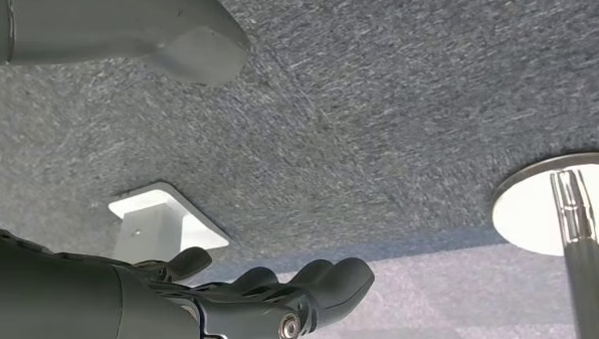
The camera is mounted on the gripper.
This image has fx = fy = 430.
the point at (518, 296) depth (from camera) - 1.53 meters
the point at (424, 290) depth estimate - 1.59 meters
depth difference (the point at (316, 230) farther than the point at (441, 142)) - 0.37 meters
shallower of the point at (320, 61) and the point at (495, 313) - The point at (320, 61)
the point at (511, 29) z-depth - 0.81 meters
